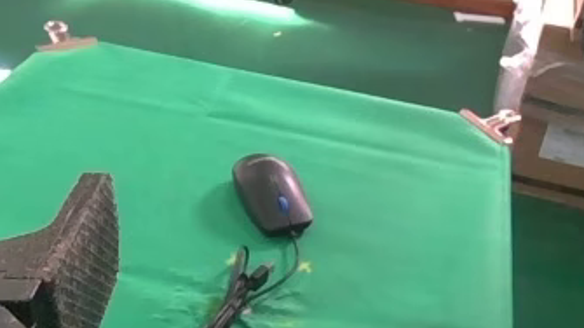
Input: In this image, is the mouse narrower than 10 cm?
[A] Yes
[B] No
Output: [A]
